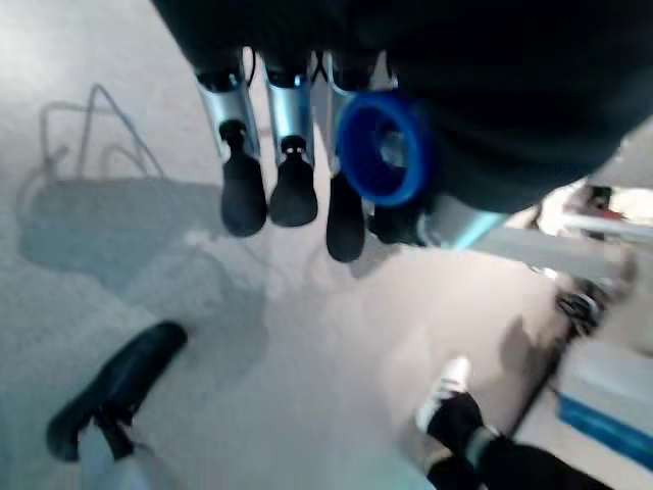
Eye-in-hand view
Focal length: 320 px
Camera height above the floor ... 47.2 centimetres
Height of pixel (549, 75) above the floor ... 44.8 centimetres
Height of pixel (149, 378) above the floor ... 2.8 centimetres
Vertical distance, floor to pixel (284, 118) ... 35.6 centimetres
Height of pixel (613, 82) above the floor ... 45.5 centimetres
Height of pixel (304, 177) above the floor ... 36.5 centimetres
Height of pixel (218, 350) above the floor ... 0.0 centimetres
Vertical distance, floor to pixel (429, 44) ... 43.0 centimetres
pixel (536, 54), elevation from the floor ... 44.7 centimetres
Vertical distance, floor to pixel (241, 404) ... 0.0 centimetres
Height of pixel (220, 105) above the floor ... 35.3 centimetres
